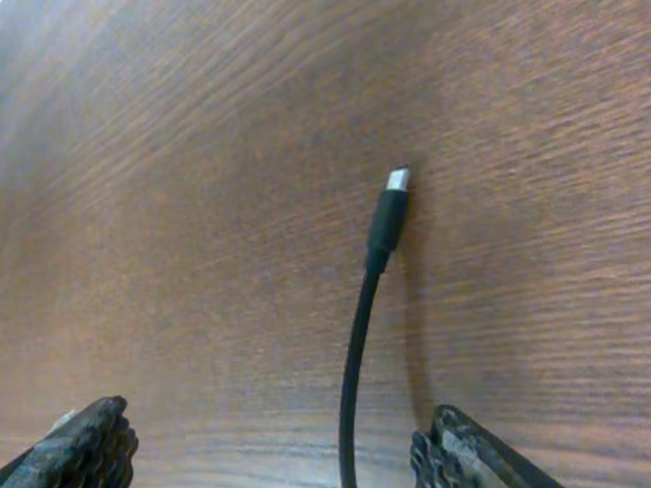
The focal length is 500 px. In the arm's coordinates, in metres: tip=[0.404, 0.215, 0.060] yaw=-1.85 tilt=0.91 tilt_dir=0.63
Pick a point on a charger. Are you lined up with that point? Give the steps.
Charger: at (362, 337)
Spot straight below the gripper: (452, 378)
Offset right in the image ≈ -0.027 m
Offset up in the image ≈ 0.010 m
Image right, in the arm's axes = (cos(yaw), sin(yaw)) = (cos(-1.85), sin(-1.85)) = (-0.276, -0.961)
Image up, in the arm's axes = (-sin(yaw), cos(yaw)) = (0.961, -0.276)
Move = offset right × image right + offset up × image up = -0.027 × (-0.276, -0.961) + 0.010 × (0.961, -0.276) = (0.017, 0.023) m
Goal = tip + move = (0.404, 0.215) + (0.017, 0.023) = (0.421, 0.238) m
Length of the move = √(0.017² + 0.023²) = 0.029 m
Lined up (within 0.02 m)? 0.029 ≥ 0.02, so no
